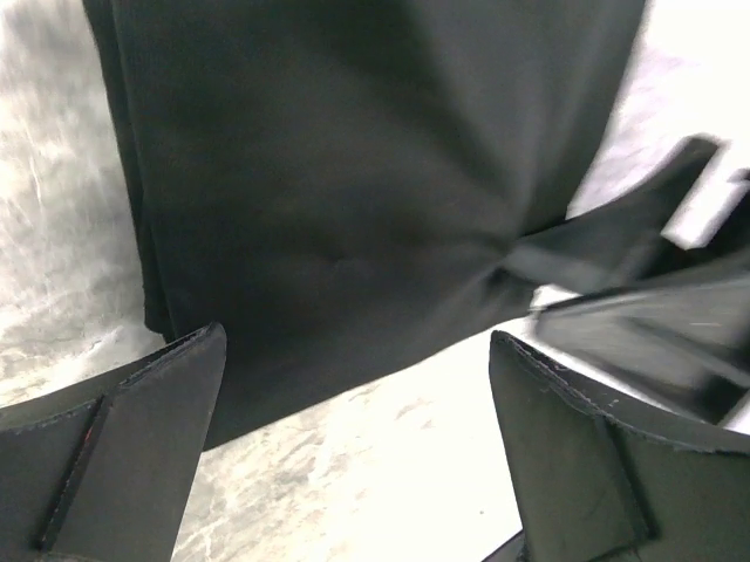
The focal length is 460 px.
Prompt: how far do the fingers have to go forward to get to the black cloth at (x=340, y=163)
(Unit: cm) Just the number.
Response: 7.0

